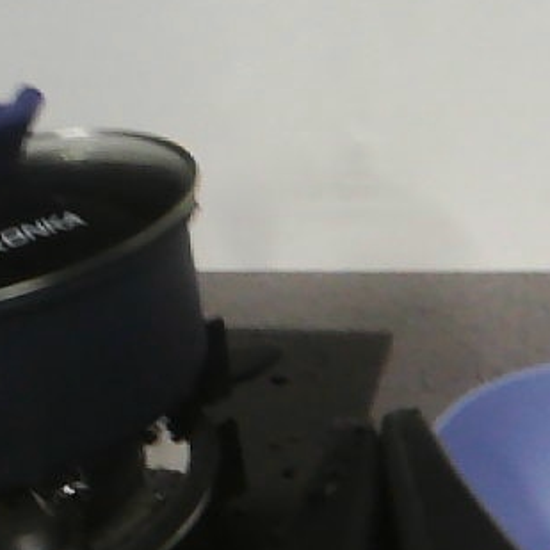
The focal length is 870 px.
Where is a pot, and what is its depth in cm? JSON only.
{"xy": [6, 305], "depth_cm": 30.5}
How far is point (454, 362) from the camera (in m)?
0.53
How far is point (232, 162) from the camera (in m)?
0.63
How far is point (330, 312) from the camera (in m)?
0.59
